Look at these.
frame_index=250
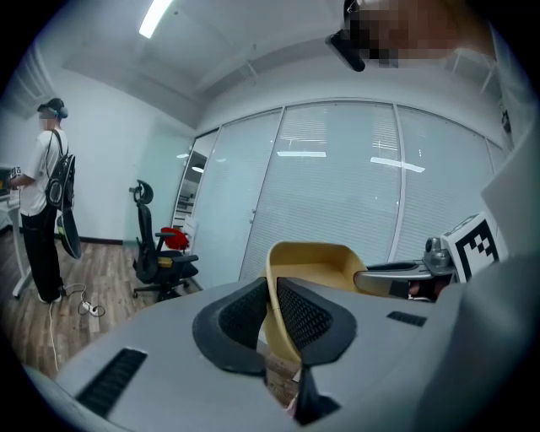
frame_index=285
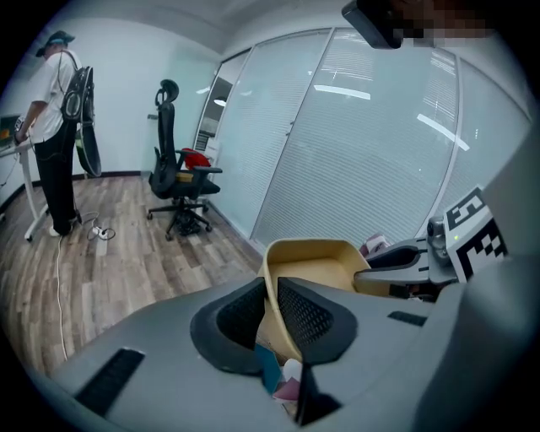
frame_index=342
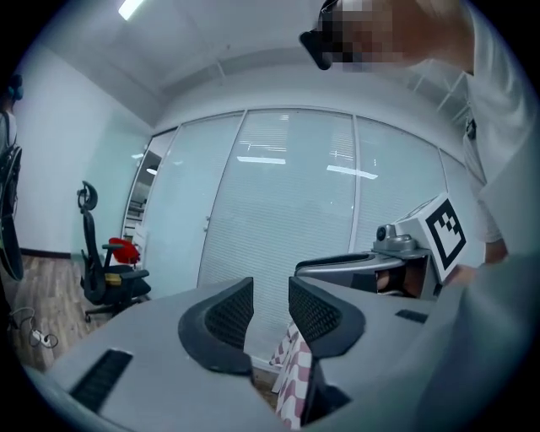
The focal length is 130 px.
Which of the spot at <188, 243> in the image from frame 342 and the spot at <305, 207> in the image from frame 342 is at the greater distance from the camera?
the spot at <188, 243> in the image from frame 342
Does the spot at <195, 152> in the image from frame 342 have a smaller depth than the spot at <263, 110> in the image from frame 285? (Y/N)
N
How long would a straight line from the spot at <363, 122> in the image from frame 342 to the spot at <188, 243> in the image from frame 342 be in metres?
1.92 m
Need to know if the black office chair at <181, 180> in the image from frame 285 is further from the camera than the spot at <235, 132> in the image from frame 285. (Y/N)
N
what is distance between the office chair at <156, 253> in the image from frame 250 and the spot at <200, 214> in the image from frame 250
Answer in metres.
0.83 m
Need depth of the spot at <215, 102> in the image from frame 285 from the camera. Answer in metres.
1.77 m
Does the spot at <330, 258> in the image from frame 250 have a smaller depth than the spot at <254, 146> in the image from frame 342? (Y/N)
Y
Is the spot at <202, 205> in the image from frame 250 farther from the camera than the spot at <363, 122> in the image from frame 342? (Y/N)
Y
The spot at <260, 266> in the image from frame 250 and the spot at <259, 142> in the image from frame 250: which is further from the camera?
the spot at <259, 142> in the image from frame 250
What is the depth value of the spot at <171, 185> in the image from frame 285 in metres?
0.76 m
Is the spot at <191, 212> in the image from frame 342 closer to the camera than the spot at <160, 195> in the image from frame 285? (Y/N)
N
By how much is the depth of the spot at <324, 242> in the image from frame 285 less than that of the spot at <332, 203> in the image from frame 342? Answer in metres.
0.68 m
